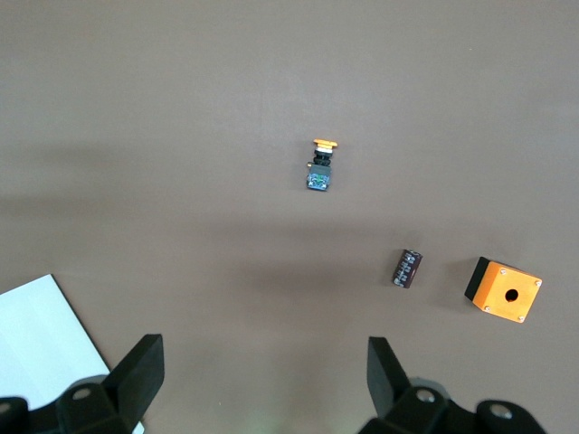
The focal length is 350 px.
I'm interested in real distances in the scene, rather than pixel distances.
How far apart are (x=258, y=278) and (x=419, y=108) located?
394 millimetres

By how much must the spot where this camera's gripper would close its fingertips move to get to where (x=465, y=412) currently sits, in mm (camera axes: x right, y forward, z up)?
(63, -59, 1)

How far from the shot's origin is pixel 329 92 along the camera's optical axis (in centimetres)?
56.4

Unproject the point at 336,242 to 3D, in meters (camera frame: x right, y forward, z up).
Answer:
(0.077, 0.608, -0.042)

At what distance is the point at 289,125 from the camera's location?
57.6 cm

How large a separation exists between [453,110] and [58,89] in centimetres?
65.2

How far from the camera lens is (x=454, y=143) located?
57.2cm

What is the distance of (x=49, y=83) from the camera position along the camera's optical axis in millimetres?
575

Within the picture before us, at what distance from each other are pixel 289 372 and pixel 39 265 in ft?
1.641

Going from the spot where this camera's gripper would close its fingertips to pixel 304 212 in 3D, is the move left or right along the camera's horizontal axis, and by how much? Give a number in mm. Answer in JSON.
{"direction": "right", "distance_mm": 32}

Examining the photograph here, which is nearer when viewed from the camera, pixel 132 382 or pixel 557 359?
pixel 132 382

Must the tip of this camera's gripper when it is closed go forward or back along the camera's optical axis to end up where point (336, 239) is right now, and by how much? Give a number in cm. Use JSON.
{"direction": "forward", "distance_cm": 44.2}

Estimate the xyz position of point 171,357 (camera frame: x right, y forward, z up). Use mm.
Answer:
(-227, 655, -262)

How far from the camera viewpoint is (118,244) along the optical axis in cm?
62.0

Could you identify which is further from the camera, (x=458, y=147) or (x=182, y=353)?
(x=182, y=353)

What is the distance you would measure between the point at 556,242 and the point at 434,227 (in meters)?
0.213

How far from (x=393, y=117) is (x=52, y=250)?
63.9 centimetres

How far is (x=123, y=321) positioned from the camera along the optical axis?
0.645 m

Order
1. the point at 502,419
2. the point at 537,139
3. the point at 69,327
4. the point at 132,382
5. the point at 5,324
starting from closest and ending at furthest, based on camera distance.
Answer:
1. the point at 502,419
2. the point at 132,382
3. the point at 5,324
4. the point at 537,139
5. the point at 69,327

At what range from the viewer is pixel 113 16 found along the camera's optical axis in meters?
0.554

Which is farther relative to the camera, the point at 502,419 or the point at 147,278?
the point at 147,278

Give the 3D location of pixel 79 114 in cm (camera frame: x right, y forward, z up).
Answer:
(-35.7, 58.2, 17.5)

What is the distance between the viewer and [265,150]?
0.584m

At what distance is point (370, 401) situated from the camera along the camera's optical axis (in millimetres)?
659

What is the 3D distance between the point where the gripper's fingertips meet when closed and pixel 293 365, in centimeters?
53.2

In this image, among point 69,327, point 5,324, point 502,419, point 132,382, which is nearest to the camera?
point 502,419

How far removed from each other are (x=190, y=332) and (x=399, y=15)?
2.111 feet
